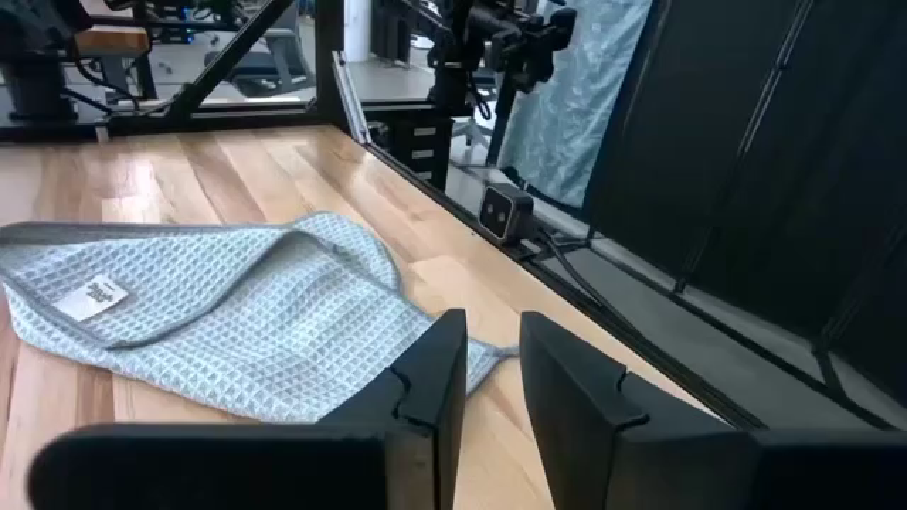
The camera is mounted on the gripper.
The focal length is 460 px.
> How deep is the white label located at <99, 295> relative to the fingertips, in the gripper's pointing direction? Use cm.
About 18.6 centimetres, forward only.
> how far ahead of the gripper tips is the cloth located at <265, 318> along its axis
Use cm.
19.4 centimetres in the pointing direction.
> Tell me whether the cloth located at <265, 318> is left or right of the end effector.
That's left.
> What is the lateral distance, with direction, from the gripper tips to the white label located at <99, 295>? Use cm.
25.5 centimetres left, approximately.
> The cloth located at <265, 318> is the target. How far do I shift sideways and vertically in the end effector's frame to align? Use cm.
Shift 14.6 centimetres left and 9.4 centimetres down.
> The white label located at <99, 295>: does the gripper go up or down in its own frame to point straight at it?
It's down.
